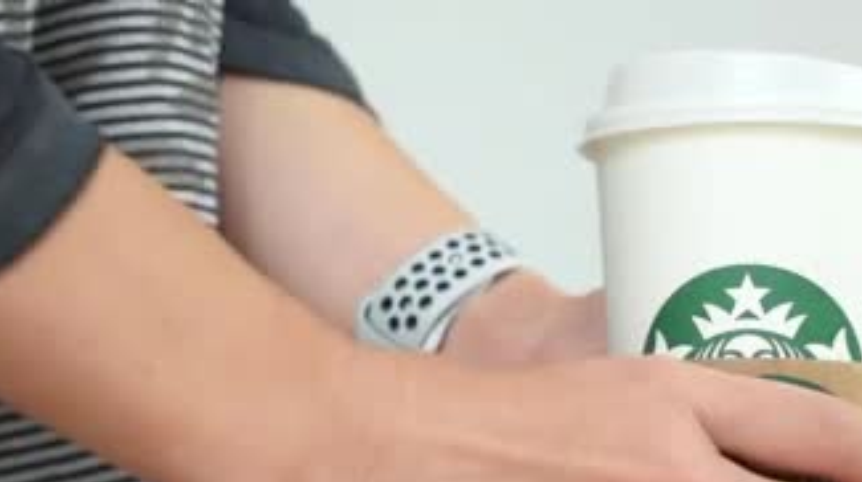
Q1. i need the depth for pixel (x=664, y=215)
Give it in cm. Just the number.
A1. 74.4

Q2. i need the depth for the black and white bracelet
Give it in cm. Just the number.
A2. 90.6

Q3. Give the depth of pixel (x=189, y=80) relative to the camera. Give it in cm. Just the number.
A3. 81.4

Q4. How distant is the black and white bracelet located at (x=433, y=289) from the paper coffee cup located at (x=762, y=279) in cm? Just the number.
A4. 19.9

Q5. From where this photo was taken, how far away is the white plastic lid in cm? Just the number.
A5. 72.9

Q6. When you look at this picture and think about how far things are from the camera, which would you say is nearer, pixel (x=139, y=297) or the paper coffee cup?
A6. pixel (x=139, y=297)

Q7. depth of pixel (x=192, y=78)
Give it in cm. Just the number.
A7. 81.6

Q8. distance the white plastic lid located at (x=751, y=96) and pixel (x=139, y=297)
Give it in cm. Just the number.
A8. 17.7

